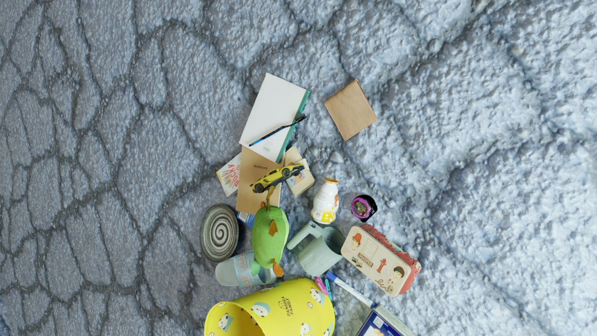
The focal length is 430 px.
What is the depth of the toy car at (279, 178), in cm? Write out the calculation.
Edge pixels: (252, 190), (303, 165)
True size ≈ 14.6 cm
Size in pixels = √((303 − 252)² + (190 − 165)²) = 57 px
Distance = focal length × true size / size in pixels = 430 × 14.6 / 57 = 110.1 cm
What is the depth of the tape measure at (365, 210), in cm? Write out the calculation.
Edge pixels: (354, 215), (372, 197)
True size ≈ 6.0 cm
Size in pixels = √((372 − 354)² + (215 − 197)²) = 25 px
Distance = focal length × true size / size in pixels = 430 × 6.0 / 25 = 103.2 cm
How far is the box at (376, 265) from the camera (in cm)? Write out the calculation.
Edge pixels: (347, 235), (412, 284)
True size ≈ 18.5 cm
Size in pixels = √((412 − 347)² + (284 − 235)²) = 81 px
Distance = focal length × true size / size in pixels = 430 × 18.5 / 81 = 98.2 cm
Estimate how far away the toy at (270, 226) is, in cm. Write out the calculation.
Edge pixels: (272, 186), (268, 268)
True size ≈ 20.8 cm
Size in pixels = √((272 − 268)² + (268 − 186)²) = 82 px
Distance = focal length × true size / size in pixels = 430 × 20.8 / 82 = 109.1 cm
